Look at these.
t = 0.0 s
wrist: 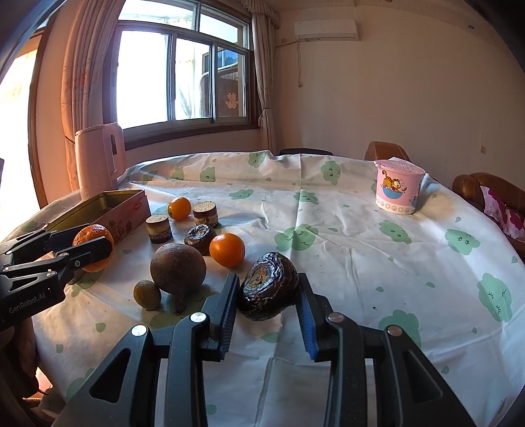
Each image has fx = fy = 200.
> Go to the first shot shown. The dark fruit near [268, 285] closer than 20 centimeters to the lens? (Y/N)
Y
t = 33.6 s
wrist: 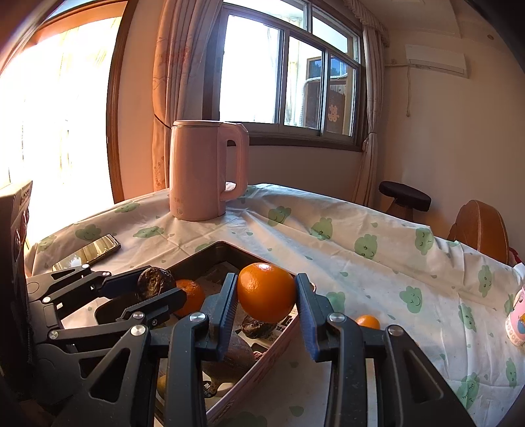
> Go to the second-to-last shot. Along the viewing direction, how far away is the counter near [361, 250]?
21.7 centimeters
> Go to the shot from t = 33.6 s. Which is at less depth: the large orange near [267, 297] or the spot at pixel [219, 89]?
the large orange near [267, 297]
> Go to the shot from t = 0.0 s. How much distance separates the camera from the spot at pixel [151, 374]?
4.9 centimeters
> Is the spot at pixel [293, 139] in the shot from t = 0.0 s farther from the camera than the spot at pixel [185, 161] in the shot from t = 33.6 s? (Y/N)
Y
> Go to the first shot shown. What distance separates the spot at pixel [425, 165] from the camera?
172.6 centimeters
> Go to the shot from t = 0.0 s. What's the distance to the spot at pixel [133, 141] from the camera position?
108.1 centimeters
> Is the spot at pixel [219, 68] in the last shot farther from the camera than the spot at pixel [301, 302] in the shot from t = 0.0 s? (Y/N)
Y
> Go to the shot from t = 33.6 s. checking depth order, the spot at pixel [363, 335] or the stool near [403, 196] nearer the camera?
the spot at pixel [363, 335]
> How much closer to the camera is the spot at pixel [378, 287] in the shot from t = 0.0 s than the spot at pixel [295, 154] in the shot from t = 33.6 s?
132.3 centimeters
